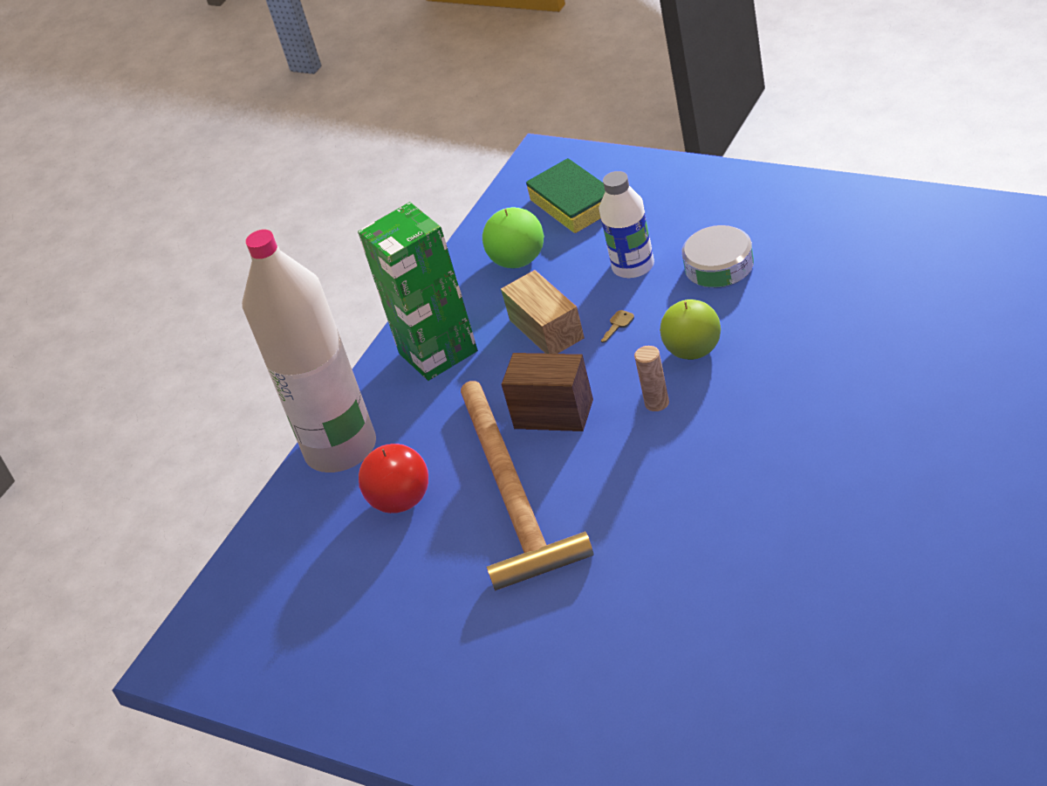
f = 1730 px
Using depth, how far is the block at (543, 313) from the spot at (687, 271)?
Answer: ~0.6 feet
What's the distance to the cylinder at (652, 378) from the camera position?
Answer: ~6.3 feet
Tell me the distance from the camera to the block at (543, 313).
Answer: ~6.7 feet
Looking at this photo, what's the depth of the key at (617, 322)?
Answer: ~6.8 feet
